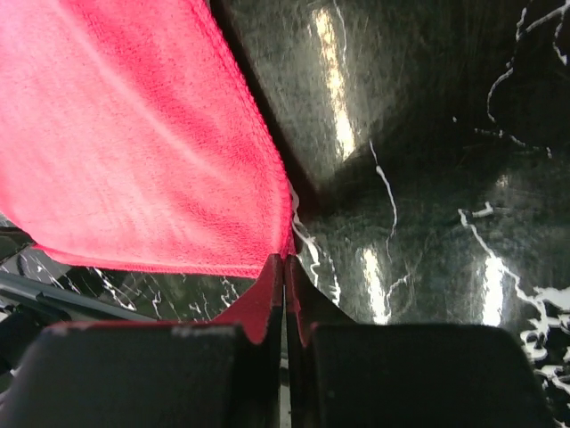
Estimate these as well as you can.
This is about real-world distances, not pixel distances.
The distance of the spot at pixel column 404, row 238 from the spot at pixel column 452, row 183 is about 30 millimetres.
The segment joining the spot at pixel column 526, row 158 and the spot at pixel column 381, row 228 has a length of 54 millimetres.
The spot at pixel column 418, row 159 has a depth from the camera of 116 millimetres.
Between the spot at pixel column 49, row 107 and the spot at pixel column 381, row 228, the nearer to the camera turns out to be the spot at pixel column 381, row 228.
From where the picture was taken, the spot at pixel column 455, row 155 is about 109 millimetres away.
